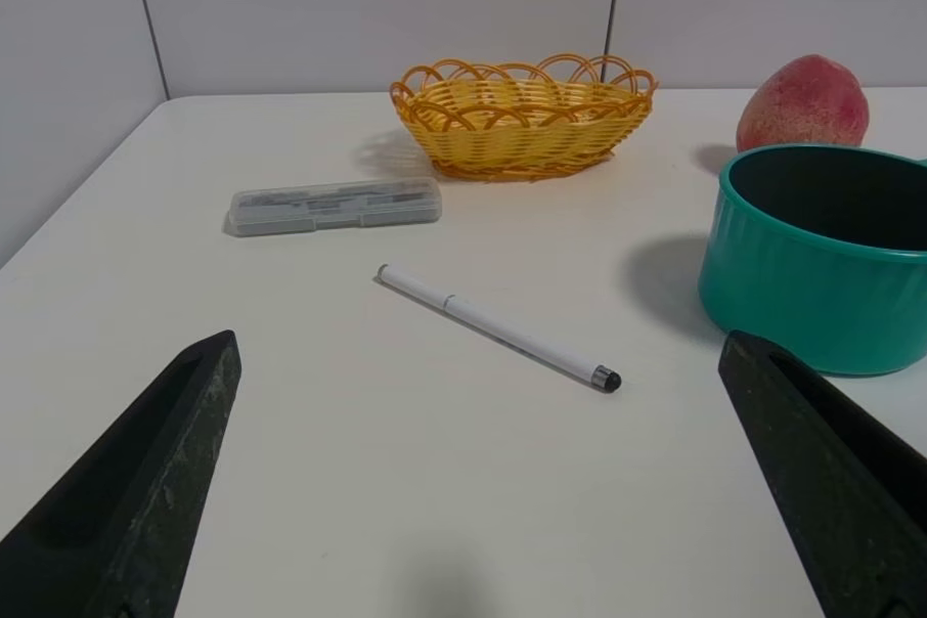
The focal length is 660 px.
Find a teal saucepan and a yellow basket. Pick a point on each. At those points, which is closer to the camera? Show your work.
Teal saucepan: at (905, 225), depth ≈ 31.8 cm
Yellow basket: at (504, 128), depth ≈ 41.1 cm
Depths: 31.8 < 41.1
Closer to the camera: teal saucepan
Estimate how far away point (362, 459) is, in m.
0.254
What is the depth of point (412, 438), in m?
0.262
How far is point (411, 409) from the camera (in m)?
0.275
